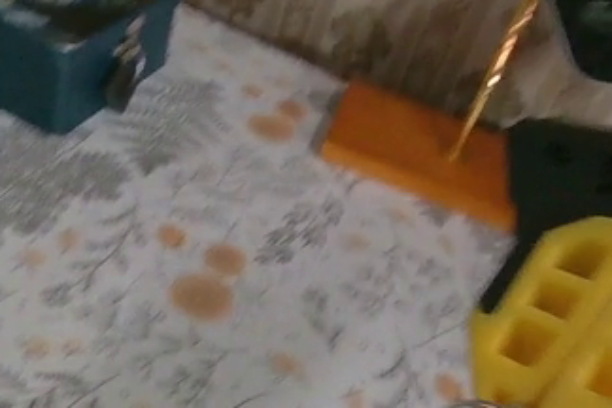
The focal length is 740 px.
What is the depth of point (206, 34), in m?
0.713
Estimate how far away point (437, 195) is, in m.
0.593
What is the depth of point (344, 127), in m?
0.614
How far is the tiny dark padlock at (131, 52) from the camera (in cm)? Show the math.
Actual span ≈ 7.1 cm
Edges: (116, 110), (141, 19)
Apparent span = √((141 − 116)² + (110 − 19)²) = 94 px
Distance from the camera = focal length × actual span / apparent span = 740 × 7.1 / 94 = 55.9 cm
